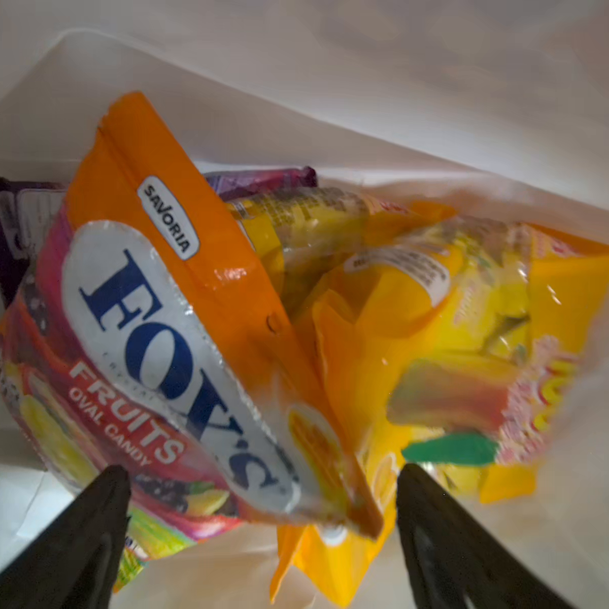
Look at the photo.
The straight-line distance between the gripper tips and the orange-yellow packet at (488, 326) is 11.0 centimetres.
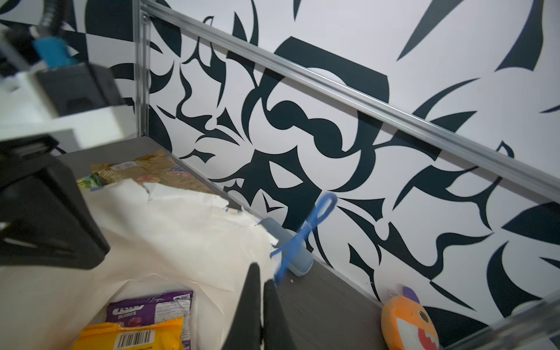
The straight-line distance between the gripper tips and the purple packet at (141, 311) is 30.2 centimetres.
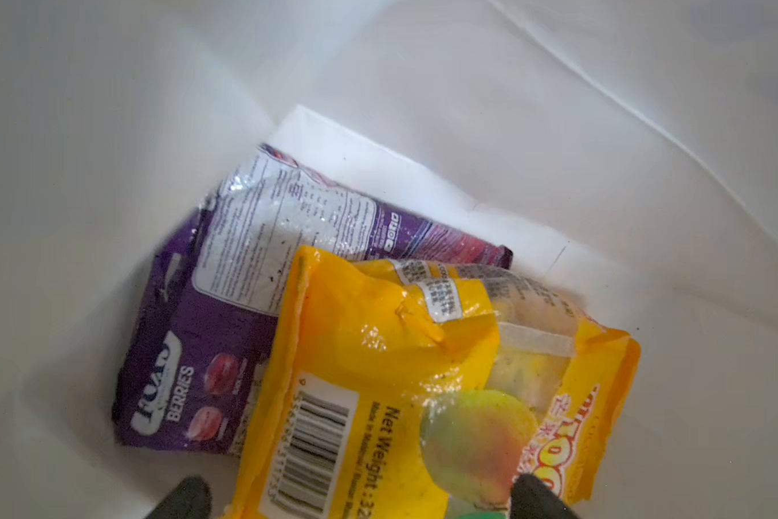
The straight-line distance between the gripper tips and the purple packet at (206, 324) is 9.1 centimetres.
